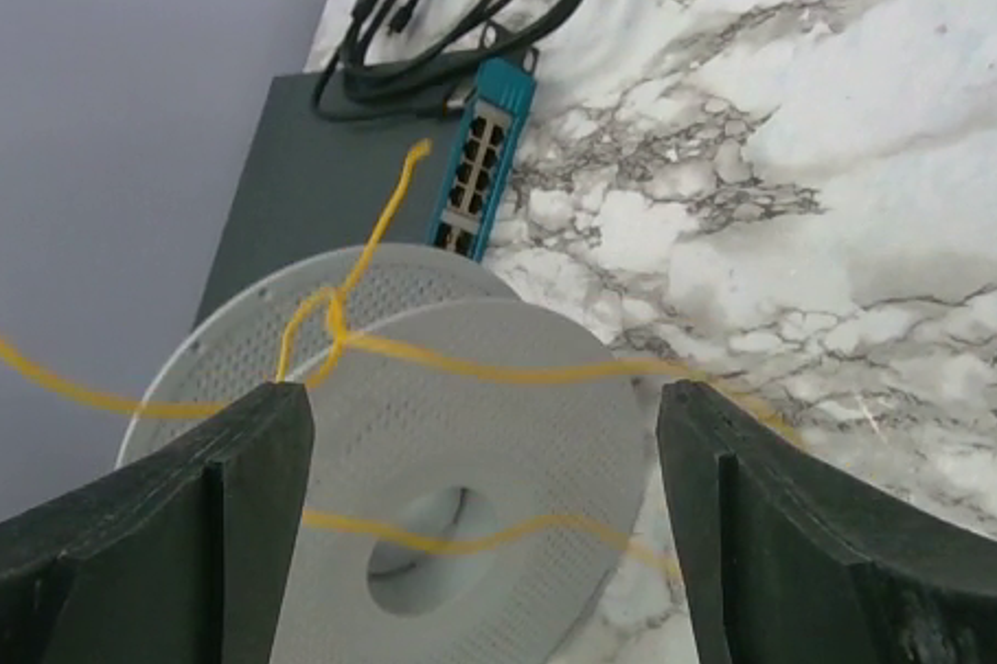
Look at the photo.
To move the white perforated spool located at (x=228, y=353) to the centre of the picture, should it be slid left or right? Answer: right
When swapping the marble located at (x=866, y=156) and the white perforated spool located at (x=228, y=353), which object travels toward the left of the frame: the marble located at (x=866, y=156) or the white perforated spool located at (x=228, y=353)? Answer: the marble
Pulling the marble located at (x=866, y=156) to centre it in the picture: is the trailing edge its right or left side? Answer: right
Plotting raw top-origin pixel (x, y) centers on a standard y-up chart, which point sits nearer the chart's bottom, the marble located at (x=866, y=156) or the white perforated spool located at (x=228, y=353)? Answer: the marble
